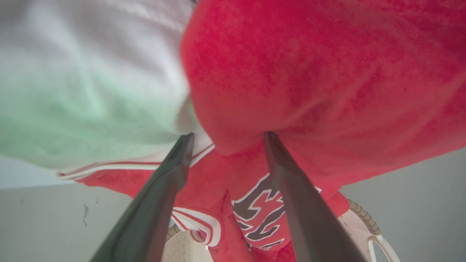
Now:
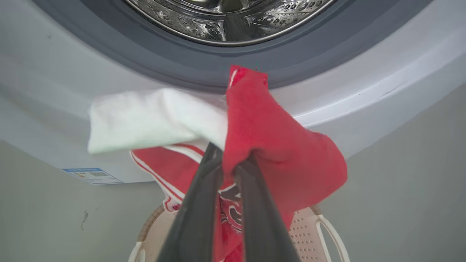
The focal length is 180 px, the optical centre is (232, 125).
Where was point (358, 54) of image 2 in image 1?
out of view
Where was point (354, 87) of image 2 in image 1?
out of view
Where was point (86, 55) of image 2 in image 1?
out of view
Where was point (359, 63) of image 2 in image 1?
out of view
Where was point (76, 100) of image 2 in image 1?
out of view
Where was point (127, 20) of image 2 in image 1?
out of view
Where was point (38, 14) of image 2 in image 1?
out of view
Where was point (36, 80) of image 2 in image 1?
out of view
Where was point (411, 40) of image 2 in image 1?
out of view
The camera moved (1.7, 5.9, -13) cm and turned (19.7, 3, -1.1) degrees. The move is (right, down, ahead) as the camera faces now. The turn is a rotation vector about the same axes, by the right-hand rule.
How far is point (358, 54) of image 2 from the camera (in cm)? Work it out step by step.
Same point in image 1: out of view, so can't triangulate
Estimated depth ≈ 18.1 cm
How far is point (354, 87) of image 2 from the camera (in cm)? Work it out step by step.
Same point in image 1: out of view, so can't triangulate
Estimated depth ≈ 22.3 cm
